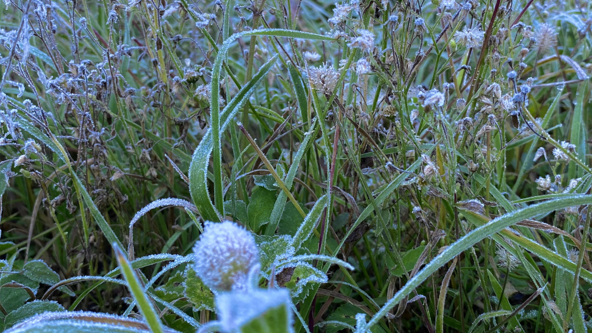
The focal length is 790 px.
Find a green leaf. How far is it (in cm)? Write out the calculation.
Location: (209, 145)
Endpoints: (194, 201), (273, 58)
Size in pixels = √((273 - 194)² + (201 - 58)²) = 163 px
True size ≈ 6.5 cm
Distance = focal length × true size / size in pixels = 790 × 6.5 / 163 = 31.5 cm
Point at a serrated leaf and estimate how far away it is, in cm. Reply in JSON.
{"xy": [22, 317], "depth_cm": 29.8}
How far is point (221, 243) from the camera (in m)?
0.222
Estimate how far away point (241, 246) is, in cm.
22.3
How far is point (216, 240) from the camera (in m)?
0.223
